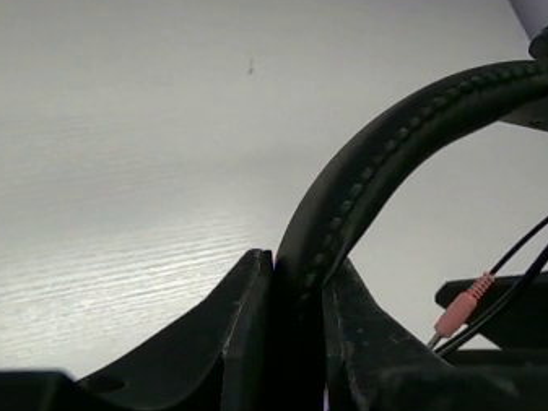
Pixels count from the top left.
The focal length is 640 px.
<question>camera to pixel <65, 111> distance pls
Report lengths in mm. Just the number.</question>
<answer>484</answer>
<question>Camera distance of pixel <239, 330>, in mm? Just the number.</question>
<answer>97</answer>
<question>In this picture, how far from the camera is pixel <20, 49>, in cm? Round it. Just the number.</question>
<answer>49</answer>
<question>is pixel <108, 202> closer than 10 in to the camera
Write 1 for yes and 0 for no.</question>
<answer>0</answer>
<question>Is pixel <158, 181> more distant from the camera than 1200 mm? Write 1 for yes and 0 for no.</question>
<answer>0</answer>
